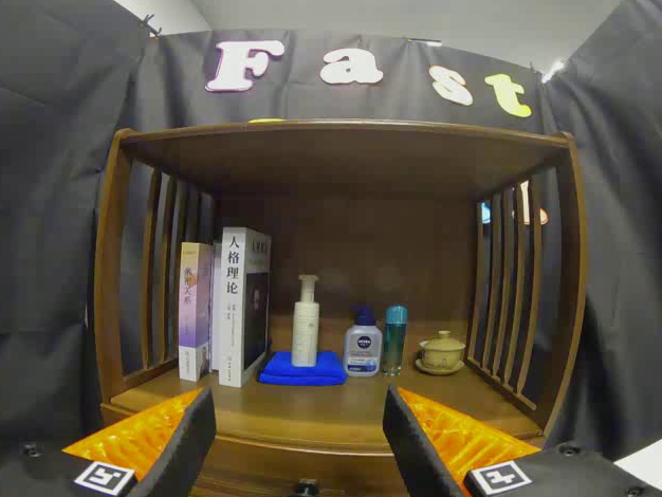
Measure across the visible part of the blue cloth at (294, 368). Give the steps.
Actual span ≈ 12.7 cm
Opposite edges: (263, 368), (343, 368)
Span in the image = 343 - 263 = 80 px
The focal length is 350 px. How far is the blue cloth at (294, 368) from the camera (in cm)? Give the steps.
Depth = focal length × actual span / span in the image = 350 × 12.7 / 80 = 55.6 cm
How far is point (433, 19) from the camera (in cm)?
184.3
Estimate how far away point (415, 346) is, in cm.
65.9
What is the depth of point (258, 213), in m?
0.719
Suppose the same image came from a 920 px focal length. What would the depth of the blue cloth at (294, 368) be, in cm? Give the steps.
Depth = focal length × actual span / span in the image = 920 × 12.7 / 80 = 146.1 cm
